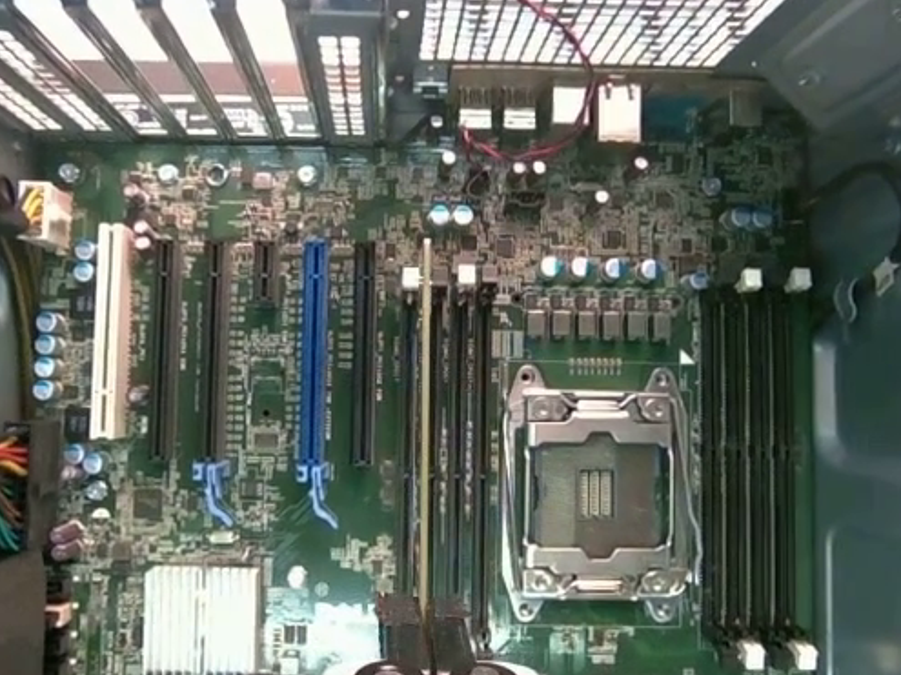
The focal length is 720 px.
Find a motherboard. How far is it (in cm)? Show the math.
Pixel: (346, 379)
Endpoints: (66, 430), (809, 421)
Apparent size = √((809 − 66)² + (430 − 421)²) = 743 px
Real size ≈ 30.6 cm
Depth = focal length × real size / apparent size = 720 × 30.6 / 743 = 29.7 cm
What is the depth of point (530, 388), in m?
0.294
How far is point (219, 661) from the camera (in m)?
0.280
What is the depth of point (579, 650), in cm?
28.9
